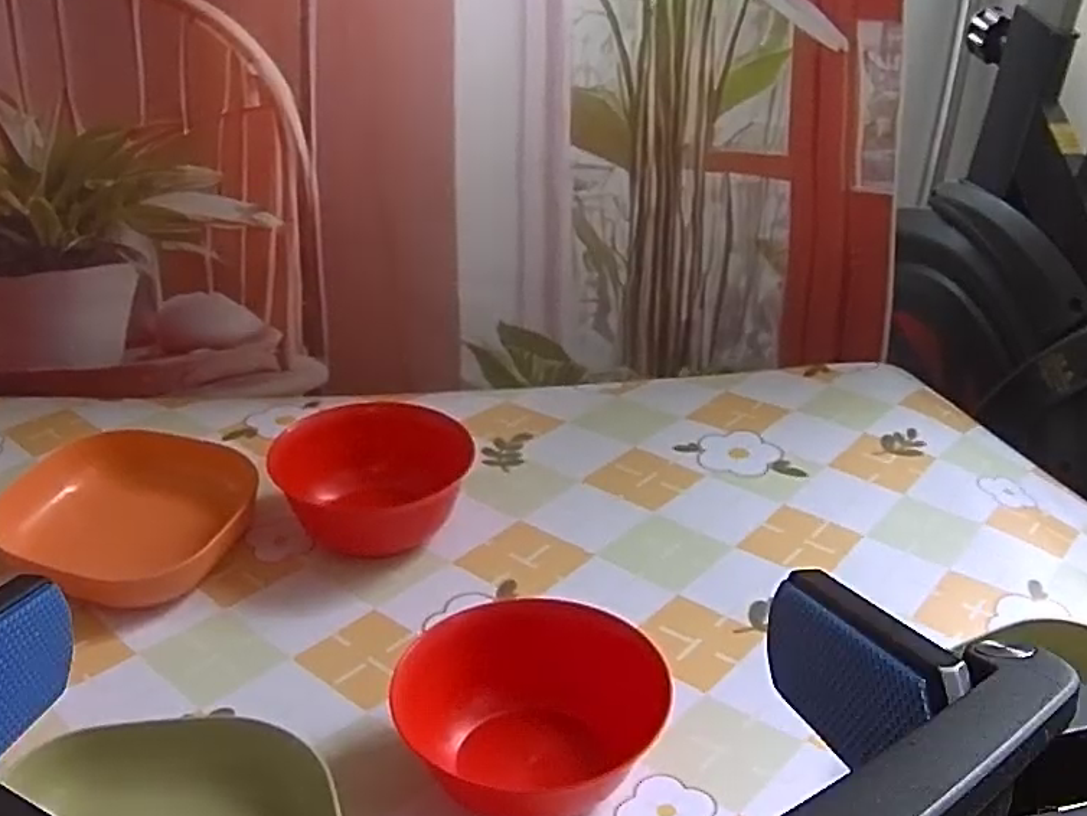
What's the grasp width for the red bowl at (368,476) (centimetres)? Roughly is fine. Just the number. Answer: 11
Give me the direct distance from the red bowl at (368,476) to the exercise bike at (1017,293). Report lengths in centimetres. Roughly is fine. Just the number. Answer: 62
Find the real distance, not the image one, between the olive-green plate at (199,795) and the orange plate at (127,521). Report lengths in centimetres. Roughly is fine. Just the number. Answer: 23
